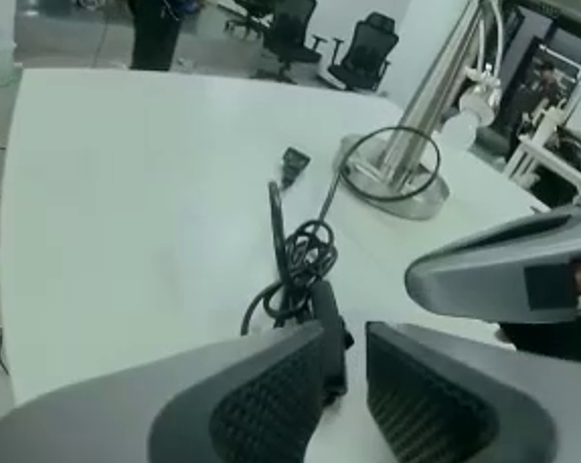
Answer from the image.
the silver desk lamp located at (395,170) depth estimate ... 0.325 metres
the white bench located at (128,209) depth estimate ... 0.213 metres
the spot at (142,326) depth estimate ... 0.159 metres
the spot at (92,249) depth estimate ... 0.181 metres
